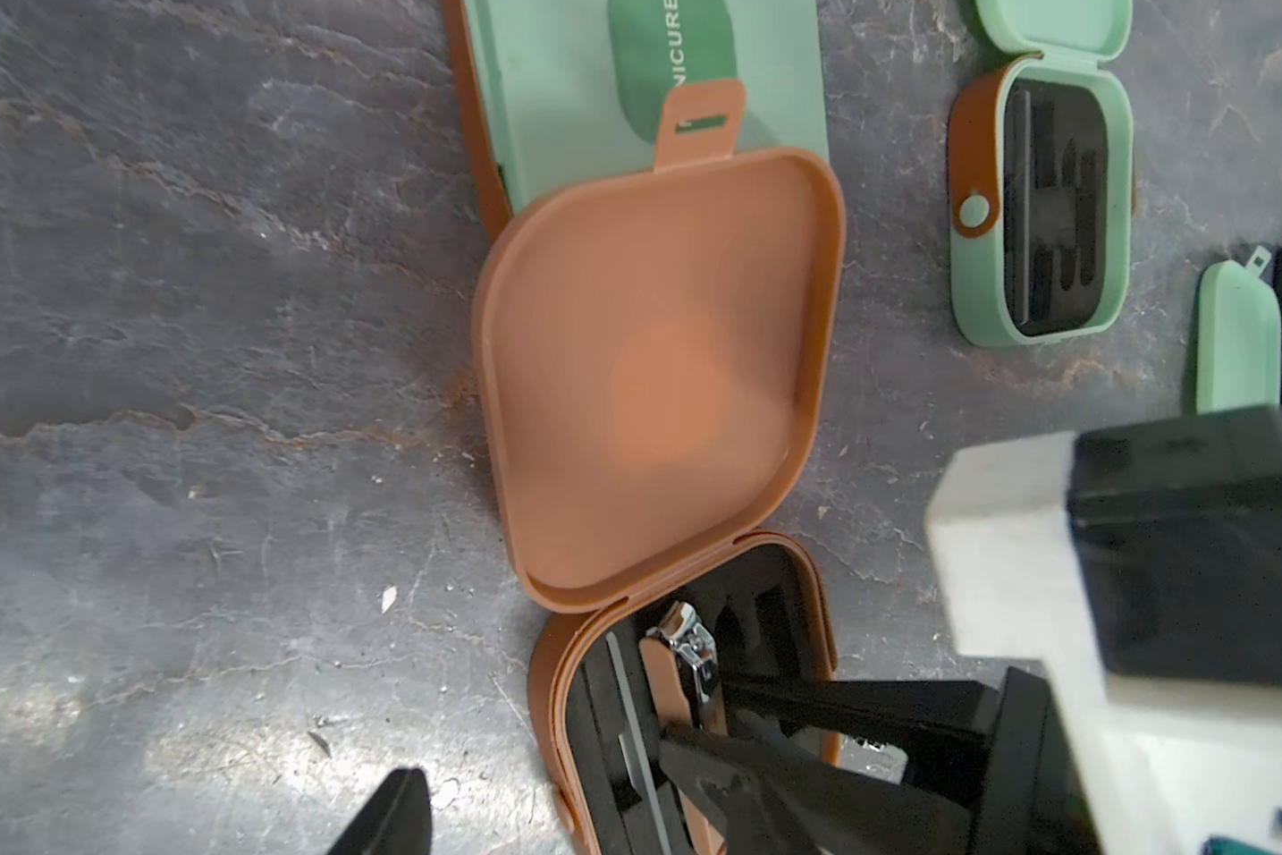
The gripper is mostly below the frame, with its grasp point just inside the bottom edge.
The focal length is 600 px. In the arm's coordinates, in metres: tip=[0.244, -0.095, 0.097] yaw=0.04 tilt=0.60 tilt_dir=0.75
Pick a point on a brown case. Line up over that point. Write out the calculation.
Brown case: at (657, 291)
Where the gripper would land: (432, 632)
Error right in the picture: about 0.048 m
Error up in the picture: about 0.086 m
Picture right, in the arm's axes = (cos(yaw), sin(yaw)) = (cos(0.04), sin(0.04)) = (0.999, 0.040)
Picture up, in the arm's axes = (-sin(yaw), cos(yaw)) = (-0.040, 0.999)
Move = error right * picture right + error up * picture up = 0.048 * (0.999, 0.040) + 0.086 * (-0.040, 0.999) = (0.045, 0.088) m
Target = tip + move = (0.244, -0.095) + (0.045, 0.088) = (0.289, -0.007) m
Length of the move = sqrt(0.045^2 + 0.088^2) = 0.099 m
Lined up before the move (within 0.02 m)? 0.099 >= 0.02, so no
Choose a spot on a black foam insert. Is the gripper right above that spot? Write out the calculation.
Black foam insert: at (1057, 127)
Where the gripper would land: (432, 632)
Error right in the picture: about 0.277 m
Error up in the picture: about 0.174 m
Picture right, in the arm's axes = (cos(yaw), sin(yaw)) = (cos(0.04), sin(0.04)) = (0.999, 0.040)
Picture up, in the arm's axes = (-sin(yaw), cos(yaw)) = (-0.040, 0.999)
Move = error right * picture right + error up * picture up = 0.277 * (0.999, 0.040) + 0.174 * (-0.040, 0.999) = (0.270, 0.185) m
Target = tip + move = (0.244, -0.095) + (0.270, 0.185) = (0.514, 0.090) m
Length of the move = sqrt(0.270^2 + 0.185^2) = 0.327 m
Lined up (within 0.02 m)? 0.327 >= 0.02, so no
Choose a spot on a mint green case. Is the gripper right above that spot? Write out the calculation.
Mint green case: at (597, 26)
Where the gripper would land: (432, 632)
Error right in the picture: about 0.038 m
Error up in the picture: about 0.148 m
Picture right, in the arm's axes = (cos(yaw), sin(yaw)) = (cos(0.04), sin(0.04)) = (0.999, 0.040)
Picture up, in the arm's axes = (-sin(yaw), cos(yaw)) = (-0.040, 0.999)
Move = error right * picture right + error up * picture up = 0.038 * (0.999, 0.040) + 0.148 * (-0.040, 0.999) = (0.032, 0.149) m
Target = tip + move = (0.244, -0.095) + (0.032, 0.149) = (0.276, 0.054) m
Length of the move = sqrt(0.032^2 + 0.149^2) = 0.152 m
Lined up (within 0.02 m)? 0.152 >= 0.02, so no
